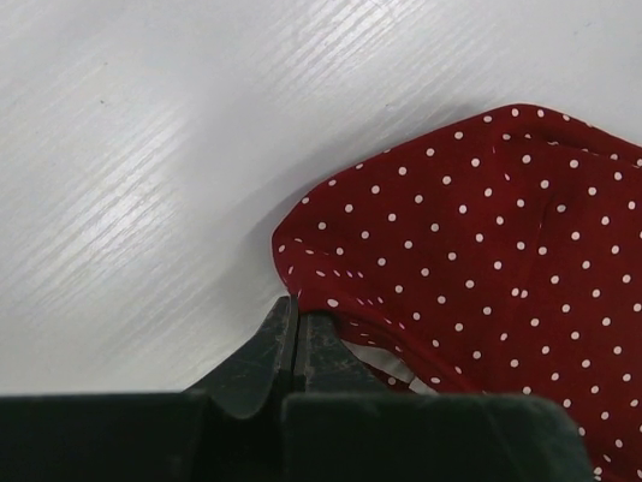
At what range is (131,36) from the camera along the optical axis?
0.171m

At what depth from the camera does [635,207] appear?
0.646 ft

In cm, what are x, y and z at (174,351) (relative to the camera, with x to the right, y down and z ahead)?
(-6.3, 4.8, 20.2)

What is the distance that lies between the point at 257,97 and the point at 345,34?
0.042m

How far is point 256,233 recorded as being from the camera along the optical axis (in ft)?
0.646

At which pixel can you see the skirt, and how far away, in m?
(511, 249), 0.190 m

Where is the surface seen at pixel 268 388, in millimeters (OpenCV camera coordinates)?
(-9, 24, 77)

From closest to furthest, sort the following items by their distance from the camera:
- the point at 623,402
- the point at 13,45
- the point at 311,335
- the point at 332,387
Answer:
the point at 332,387 → the point at 311,335 → the point at 13,45 → the point at 623,402

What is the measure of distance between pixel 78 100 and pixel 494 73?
0.166 metres

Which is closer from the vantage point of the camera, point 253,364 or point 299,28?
point 253,364

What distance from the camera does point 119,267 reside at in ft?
0.622

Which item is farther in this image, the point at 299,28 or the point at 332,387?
the point at 299,28

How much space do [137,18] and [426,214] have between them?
12.8cm

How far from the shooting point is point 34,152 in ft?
0.570

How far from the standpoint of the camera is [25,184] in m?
0.176

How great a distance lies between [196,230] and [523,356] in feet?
0.477

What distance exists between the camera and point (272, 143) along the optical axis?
190 mm

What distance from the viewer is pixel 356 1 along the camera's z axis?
0.183 metres
